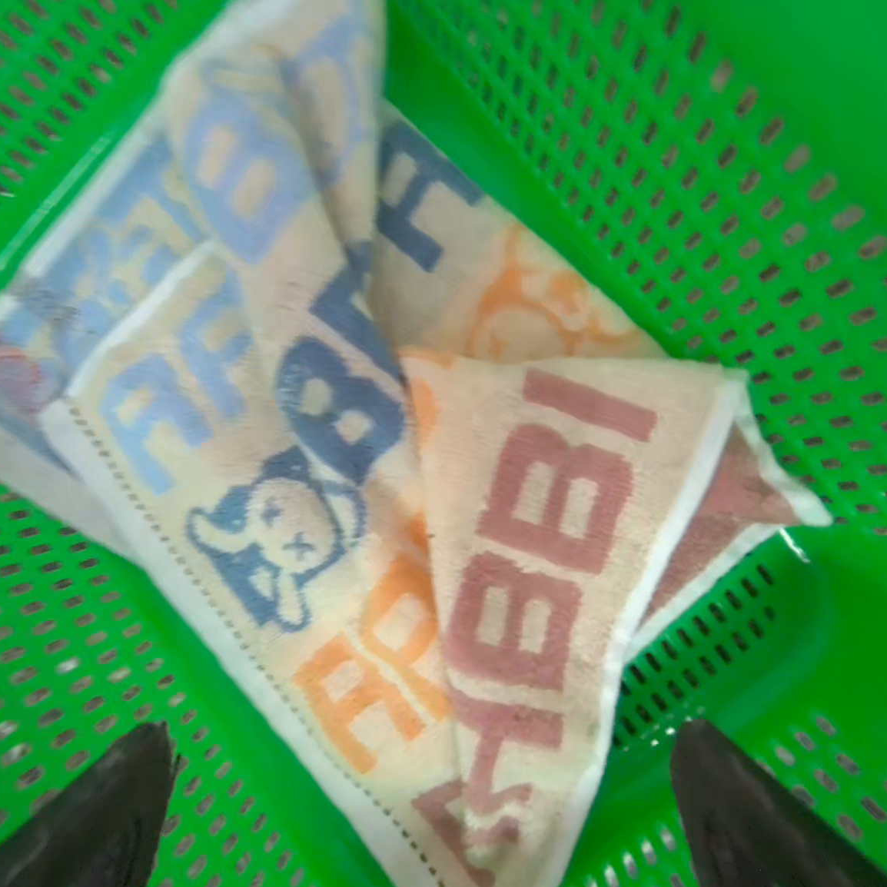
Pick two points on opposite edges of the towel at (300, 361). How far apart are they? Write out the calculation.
Physical size ≈ 24.7 cm
Edges: (102, 166), (619, 675)
Size in the image = √((619 - 102)² + (675 - 166)²) = 726 px
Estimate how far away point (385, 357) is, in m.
0.155
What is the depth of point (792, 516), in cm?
14.6
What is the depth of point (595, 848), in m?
0.173
